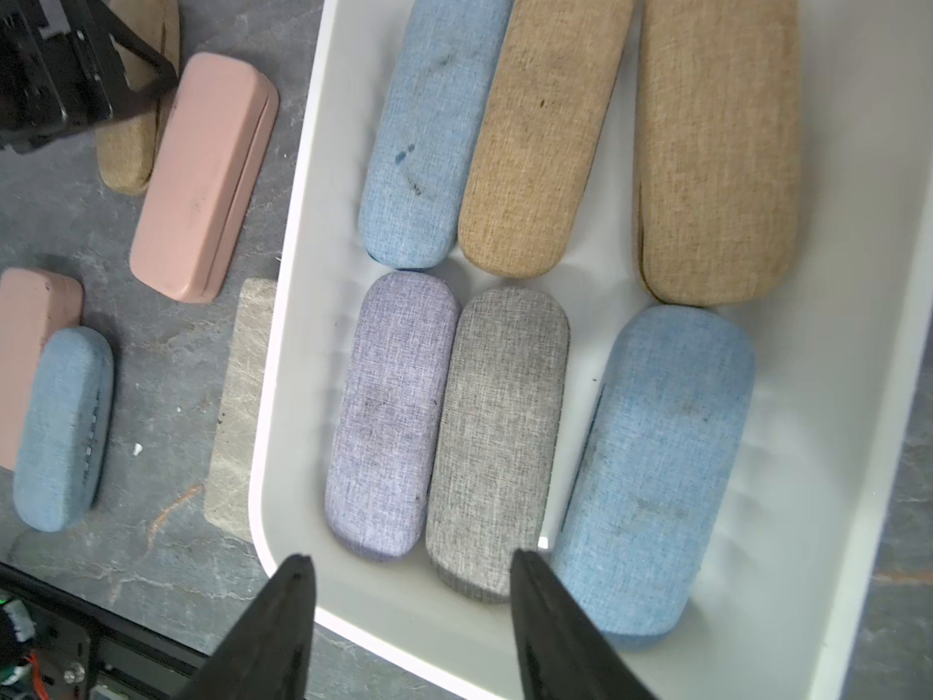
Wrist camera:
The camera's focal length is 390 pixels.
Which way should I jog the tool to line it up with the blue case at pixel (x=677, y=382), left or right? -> right
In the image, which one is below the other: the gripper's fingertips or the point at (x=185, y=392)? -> the gripper's fingertips
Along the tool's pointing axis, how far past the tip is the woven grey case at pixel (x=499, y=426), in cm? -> around 9.8 cm
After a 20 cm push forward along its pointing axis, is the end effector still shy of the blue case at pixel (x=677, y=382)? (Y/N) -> N
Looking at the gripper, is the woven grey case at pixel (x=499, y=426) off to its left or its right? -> right
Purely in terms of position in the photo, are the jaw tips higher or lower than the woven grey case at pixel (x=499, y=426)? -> lower
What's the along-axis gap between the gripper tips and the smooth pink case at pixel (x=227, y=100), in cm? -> around 25.0 cm
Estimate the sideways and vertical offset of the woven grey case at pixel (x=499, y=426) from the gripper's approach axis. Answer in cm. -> 4.2 cm to the right and 3.3 cm down
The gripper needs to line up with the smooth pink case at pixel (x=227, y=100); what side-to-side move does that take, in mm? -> 131 mm to the left
